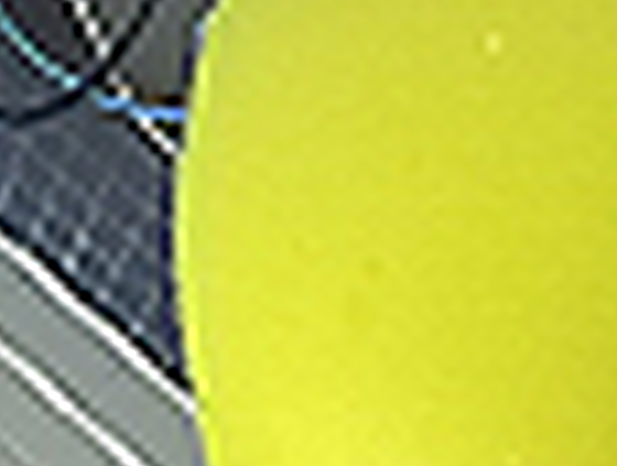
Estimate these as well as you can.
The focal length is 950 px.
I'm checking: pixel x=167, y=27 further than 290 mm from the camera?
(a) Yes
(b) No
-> a
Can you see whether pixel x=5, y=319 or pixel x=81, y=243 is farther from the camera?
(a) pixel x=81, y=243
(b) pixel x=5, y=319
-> b
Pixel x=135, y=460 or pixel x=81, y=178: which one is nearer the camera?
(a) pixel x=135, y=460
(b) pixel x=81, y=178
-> b
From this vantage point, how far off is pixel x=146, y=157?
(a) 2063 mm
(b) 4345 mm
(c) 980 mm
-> c
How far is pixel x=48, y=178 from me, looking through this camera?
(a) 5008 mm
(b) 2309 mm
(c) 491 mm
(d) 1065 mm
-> d
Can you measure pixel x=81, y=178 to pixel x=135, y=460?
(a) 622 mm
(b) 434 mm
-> b
